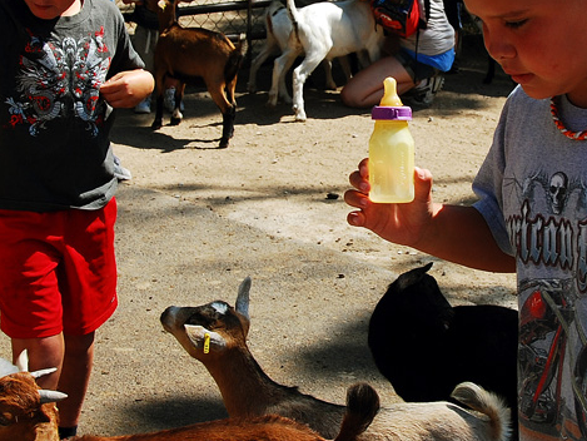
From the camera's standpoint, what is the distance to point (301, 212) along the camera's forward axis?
265 inches

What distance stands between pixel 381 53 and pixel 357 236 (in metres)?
3.45

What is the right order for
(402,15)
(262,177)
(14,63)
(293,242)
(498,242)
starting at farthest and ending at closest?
1. (402,15)
2. (262,177)
3. (293,242)
4. (14,63)
5. (498,242)

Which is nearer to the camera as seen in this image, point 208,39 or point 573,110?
point 573,110

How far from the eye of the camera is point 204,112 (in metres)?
9.12

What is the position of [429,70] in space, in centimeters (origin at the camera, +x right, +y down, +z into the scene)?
(106, -116, 927)

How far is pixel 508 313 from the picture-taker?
4.17 meters

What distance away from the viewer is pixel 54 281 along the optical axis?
3712 mm

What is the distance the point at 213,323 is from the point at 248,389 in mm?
224

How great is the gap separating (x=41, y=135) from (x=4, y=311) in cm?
55

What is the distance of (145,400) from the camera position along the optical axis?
4577 millimetres

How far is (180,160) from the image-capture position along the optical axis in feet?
25.6

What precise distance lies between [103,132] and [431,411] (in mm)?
1294

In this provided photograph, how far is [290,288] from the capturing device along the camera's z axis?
5.62 m

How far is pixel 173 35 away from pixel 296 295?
335 cm

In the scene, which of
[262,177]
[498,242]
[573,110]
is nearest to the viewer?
[573,110]

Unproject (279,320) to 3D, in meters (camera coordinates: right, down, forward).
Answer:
(-0.06, 0.43, 5.27)

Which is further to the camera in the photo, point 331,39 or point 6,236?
point 331,39

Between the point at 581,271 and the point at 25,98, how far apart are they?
2.21 metres

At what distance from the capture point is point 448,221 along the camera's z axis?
2086 mm

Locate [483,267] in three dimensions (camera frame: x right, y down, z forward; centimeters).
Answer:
(34, 8, 216)

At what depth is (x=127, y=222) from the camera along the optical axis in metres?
6.56

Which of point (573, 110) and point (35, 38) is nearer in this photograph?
point (573, 110)
